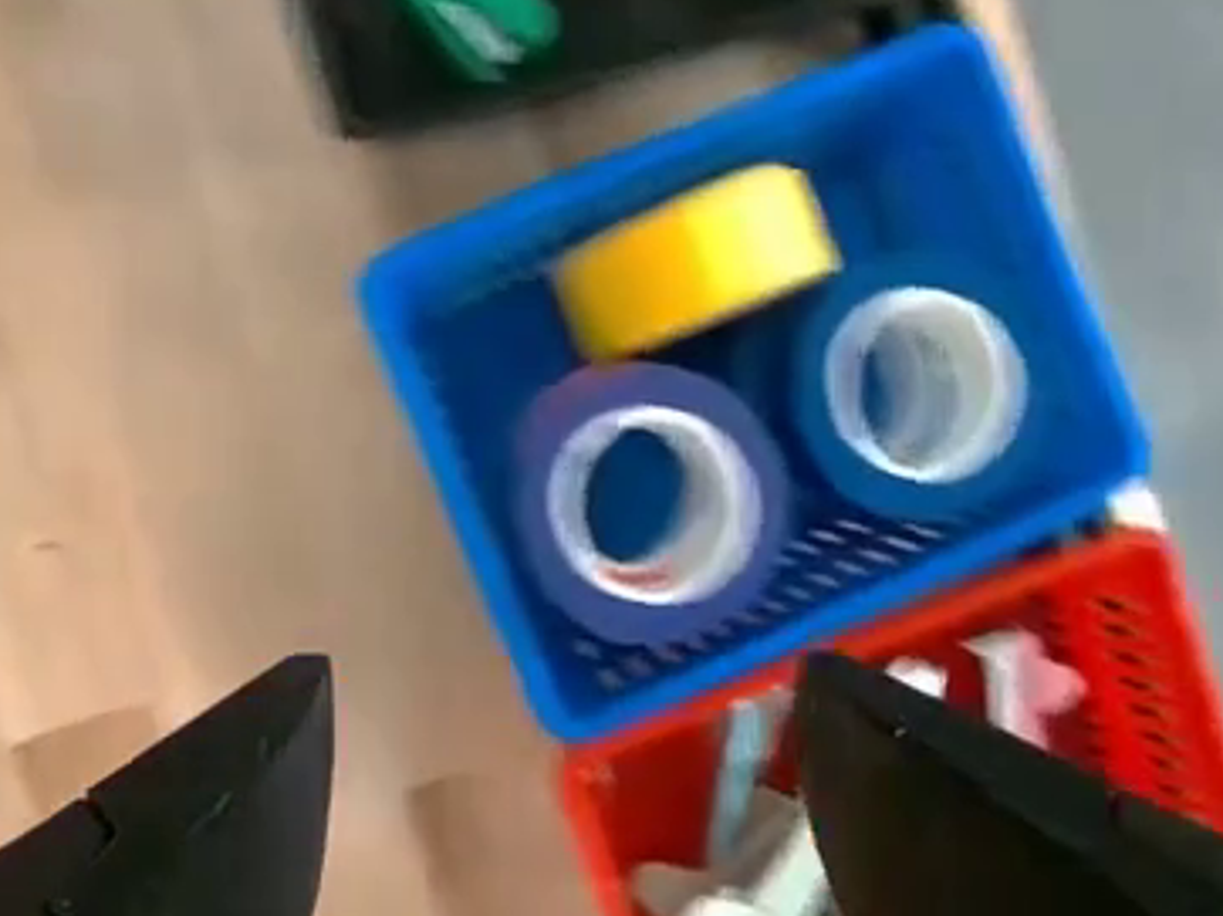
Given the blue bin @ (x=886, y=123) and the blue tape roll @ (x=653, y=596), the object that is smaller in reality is the blue tape roll.
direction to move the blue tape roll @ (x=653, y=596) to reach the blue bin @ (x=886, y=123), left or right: right
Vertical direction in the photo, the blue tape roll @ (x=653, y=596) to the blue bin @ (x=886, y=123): up.
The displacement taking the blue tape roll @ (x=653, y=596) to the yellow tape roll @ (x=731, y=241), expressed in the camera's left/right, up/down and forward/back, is 0.015 m right, 0.077 m up and 0.009 m back.
